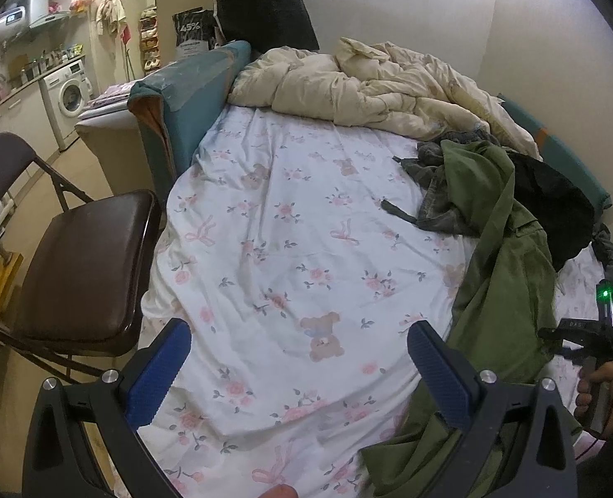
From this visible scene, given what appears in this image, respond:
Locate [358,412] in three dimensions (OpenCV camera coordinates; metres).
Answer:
(0.062, 0.188, 0.246)

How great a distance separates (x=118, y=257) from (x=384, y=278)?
46.0 centimetres

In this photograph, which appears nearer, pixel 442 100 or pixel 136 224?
pixel 136 224

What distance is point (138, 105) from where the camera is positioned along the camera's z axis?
0.30 m

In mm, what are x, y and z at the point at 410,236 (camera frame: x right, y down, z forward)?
(192, -23, 445)

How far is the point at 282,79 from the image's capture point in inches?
24.92

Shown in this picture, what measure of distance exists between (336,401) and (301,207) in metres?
0.32

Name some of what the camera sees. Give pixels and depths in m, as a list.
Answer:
- brown folding chair [86,264]: 0.344 m
- flowered bed sheet [297,215]: 0.433 m
- cream duvet [380,90]: 0.687 m
- grey garment [442,206]: 0.471 m

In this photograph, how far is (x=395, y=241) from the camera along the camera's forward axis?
433mm

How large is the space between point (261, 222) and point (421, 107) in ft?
2.27

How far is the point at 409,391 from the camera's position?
0.26m

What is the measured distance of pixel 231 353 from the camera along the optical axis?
0.893 feet

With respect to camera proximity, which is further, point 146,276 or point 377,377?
point 146,276

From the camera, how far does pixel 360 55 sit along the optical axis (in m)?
0.69

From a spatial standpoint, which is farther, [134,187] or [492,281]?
[134,187]

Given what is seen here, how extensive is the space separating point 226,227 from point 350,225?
0.21 meters

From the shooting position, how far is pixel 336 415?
0.24m

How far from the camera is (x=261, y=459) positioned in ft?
0.64
